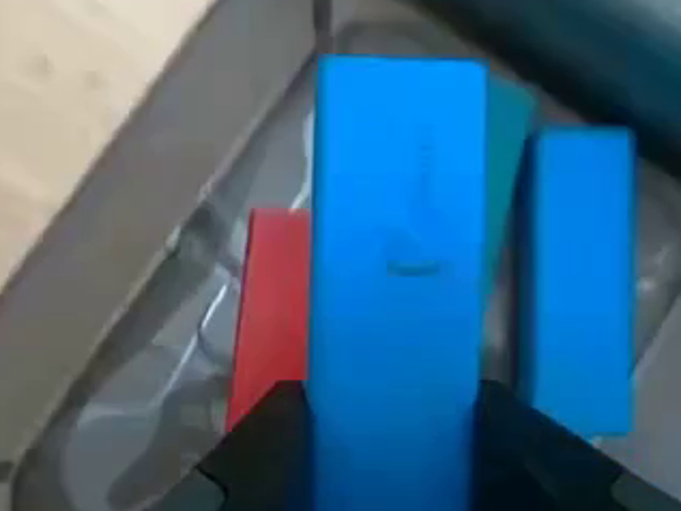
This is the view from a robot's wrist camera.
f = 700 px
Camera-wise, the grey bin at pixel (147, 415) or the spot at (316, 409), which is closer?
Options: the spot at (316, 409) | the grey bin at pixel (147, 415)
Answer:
the spot at (316, 409)
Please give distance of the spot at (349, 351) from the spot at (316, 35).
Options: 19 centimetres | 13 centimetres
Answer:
13 centimetres
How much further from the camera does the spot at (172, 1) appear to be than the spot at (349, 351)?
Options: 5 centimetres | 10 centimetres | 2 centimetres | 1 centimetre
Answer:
10 centimetres
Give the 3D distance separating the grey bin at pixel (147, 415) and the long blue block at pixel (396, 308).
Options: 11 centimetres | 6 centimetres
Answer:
11 centimetres
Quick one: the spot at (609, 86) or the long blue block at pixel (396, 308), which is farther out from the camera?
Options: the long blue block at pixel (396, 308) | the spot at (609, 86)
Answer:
the spot at (609, 86)
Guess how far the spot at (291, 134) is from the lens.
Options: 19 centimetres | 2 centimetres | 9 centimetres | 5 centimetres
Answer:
19 centimetres
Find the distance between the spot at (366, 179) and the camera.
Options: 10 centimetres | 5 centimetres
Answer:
10 centimetres
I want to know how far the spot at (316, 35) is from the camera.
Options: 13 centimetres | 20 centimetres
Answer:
20 centimetres
